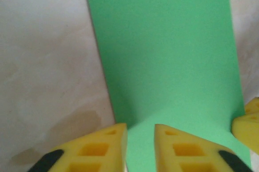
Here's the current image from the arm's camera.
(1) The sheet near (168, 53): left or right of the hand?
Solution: right
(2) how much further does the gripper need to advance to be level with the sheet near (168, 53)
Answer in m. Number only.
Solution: 0.032
